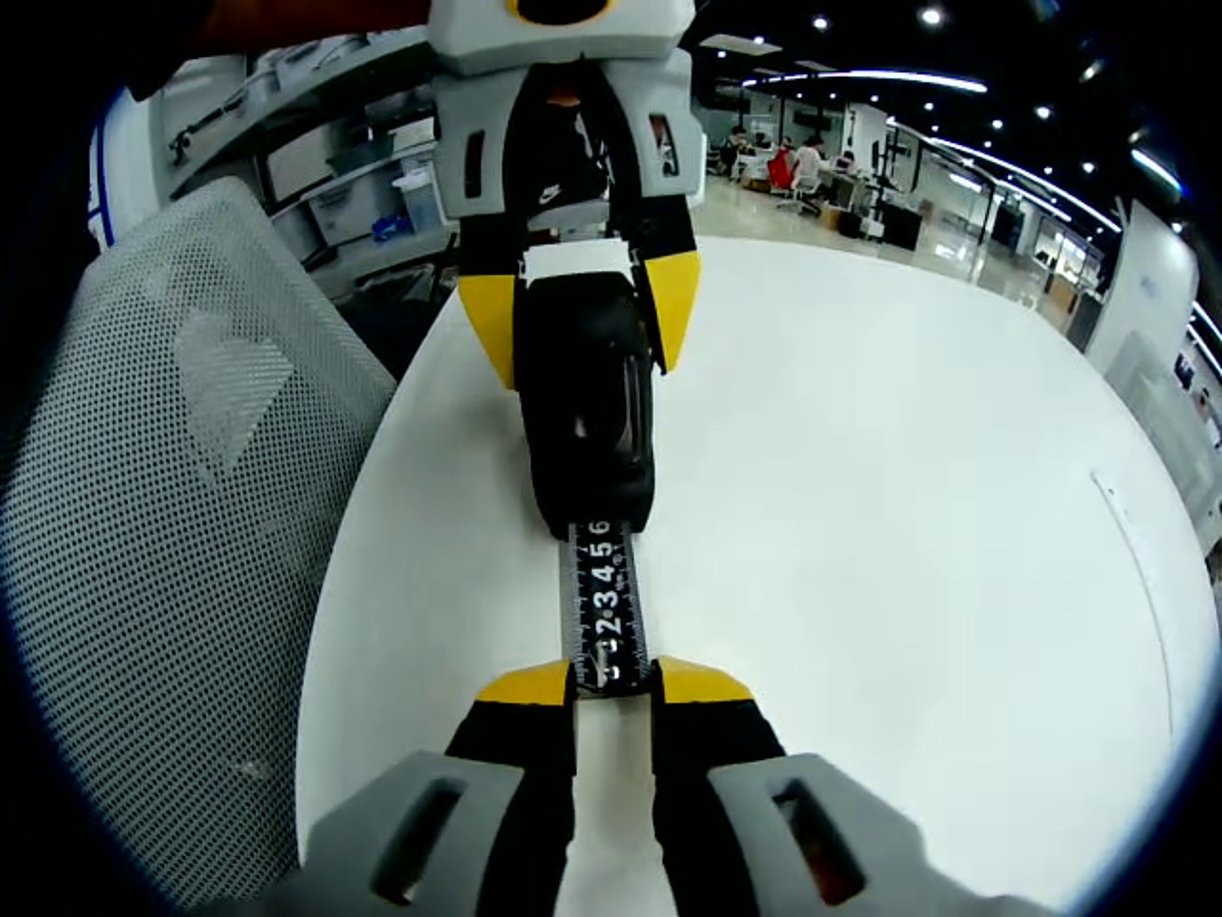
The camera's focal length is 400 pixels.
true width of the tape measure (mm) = 24
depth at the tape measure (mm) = 114
